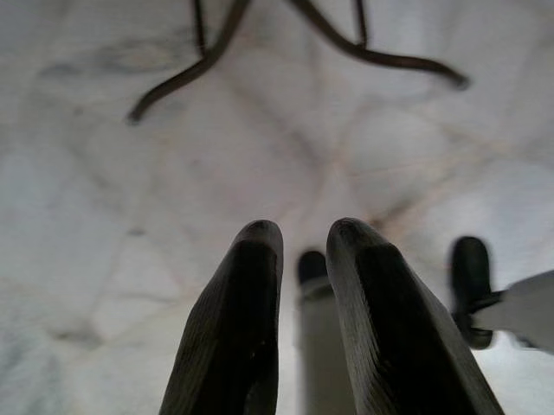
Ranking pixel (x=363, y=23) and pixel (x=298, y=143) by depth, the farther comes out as pixel (x=298, y=143).
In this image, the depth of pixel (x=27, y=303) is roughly 793 mm.
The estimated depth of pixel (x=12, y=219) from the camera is 823 mm.
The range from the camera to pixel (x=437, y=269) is 655 mm.
